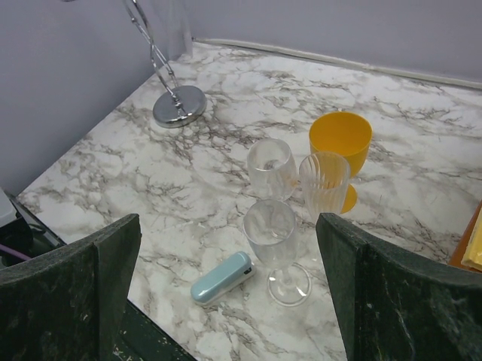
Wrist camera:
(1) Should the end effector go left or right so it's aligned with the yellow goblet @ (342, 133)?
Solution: Easy: right.
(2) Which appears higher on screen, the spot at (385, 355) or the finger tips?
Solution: The finger tips are higher in the photo.
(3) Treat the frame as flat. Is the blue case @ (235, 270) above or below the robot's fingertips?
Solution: The blue case @ (235, 270) appears below the robot's fingertips in the frame.
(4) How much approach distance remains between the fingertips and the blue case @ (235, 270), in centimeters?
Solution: The blue case @ (235, 270): 10 cm.
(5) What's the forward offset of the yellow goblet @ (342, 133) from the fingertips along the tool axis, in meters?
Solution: Approximately 0.25 m.
